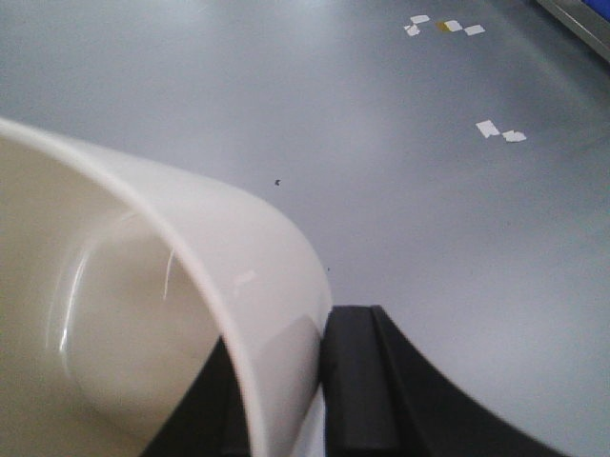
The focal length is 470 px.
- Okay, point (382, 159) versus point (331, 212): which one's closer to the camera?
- point (331, 212)
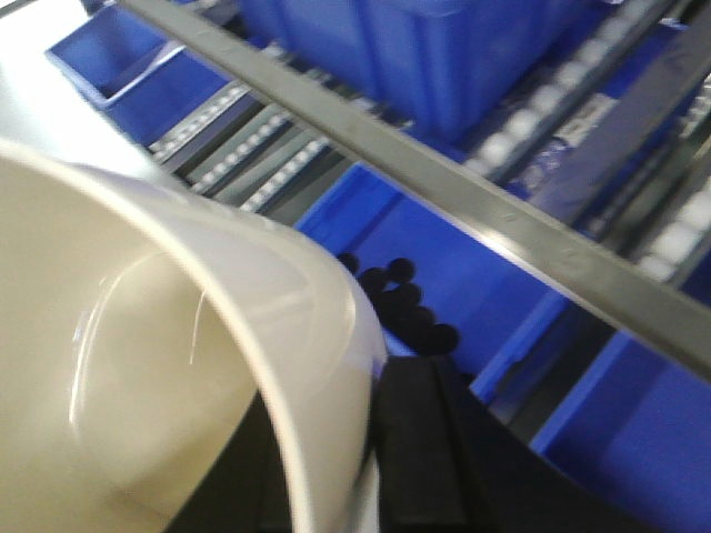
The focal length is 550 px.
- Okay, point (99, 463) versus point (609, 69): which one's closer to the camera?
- point (99, 463)
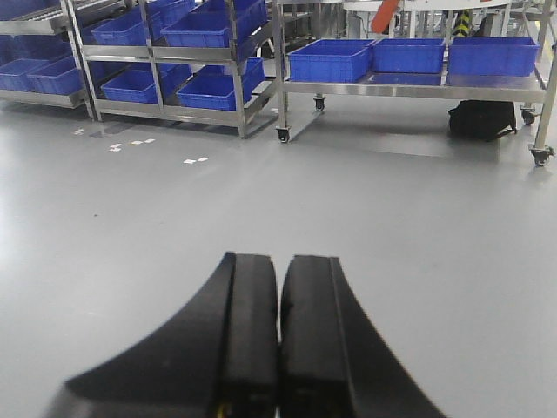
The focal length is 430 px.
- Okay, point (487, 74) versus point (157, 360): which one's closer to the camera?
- point (157, 360)
